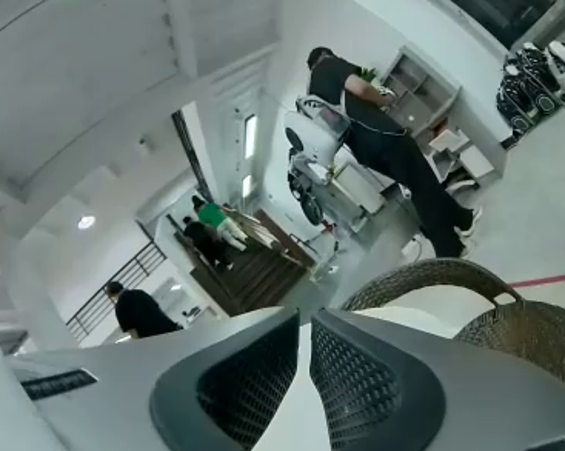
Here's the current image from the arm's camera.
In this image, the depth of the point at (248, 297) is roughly 12.3ft.
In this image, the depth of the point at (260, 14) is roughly 5.9ft.
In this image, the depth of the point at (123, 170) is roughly 19.7ft.
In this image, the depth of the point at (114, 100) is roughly 5.1ft.
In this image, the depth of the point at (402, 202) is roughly 6.2ft.
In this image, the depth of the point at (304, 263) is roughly 11.1ft.
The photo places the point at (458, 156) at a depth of 4.4ft.
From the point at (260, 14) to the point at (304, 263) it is 10.4ft.
